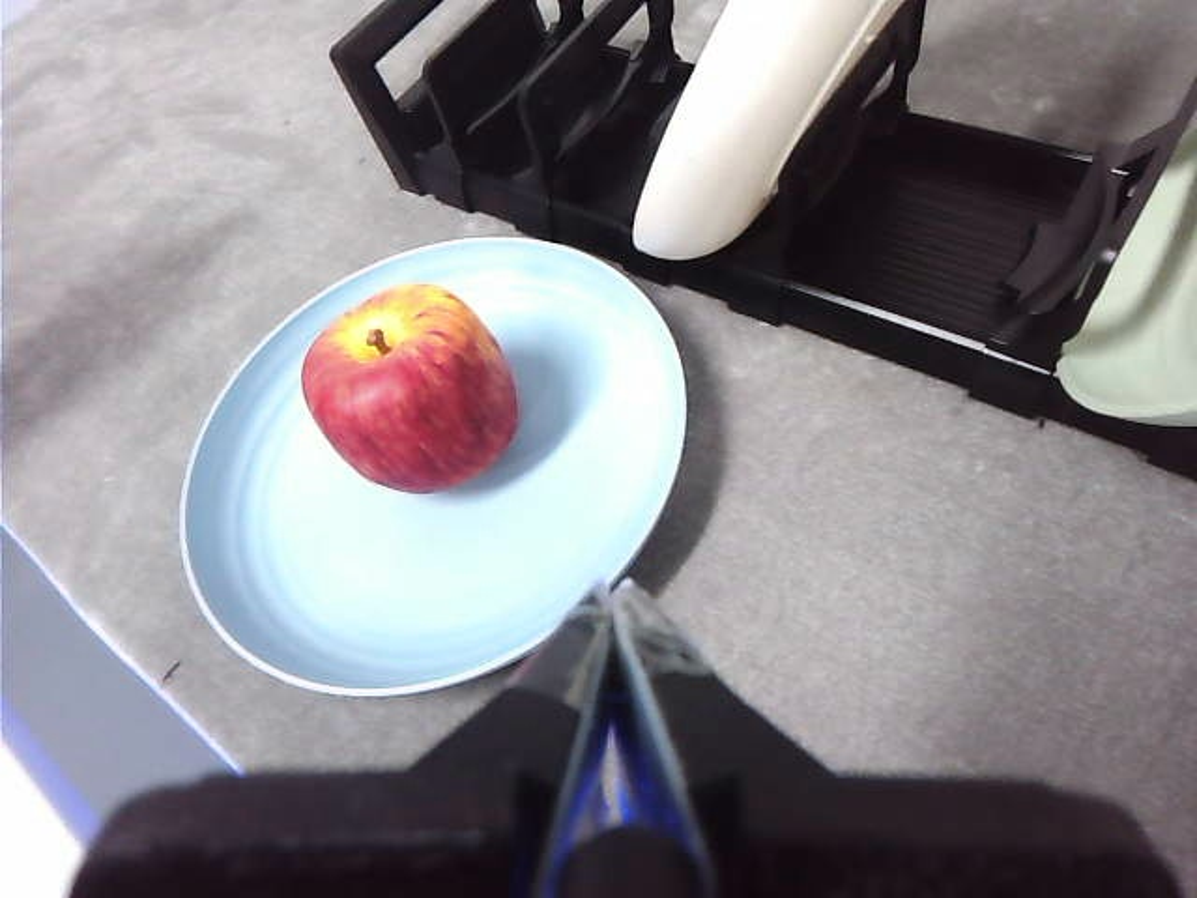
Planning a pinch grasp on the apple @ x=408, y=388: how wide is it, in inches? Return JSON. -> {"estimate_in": 2.6}
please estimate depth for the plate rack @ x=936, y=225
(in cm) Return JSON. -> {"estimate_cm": 34.3}
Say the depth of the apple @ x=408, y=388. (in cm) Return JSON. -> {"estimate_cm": 27.5}
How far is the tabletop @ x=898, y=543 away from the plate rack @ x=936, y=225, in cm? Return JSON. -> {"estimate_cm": 14.1}
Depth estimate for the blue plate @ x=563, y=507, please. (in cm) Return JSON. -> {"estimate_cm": 31.1}
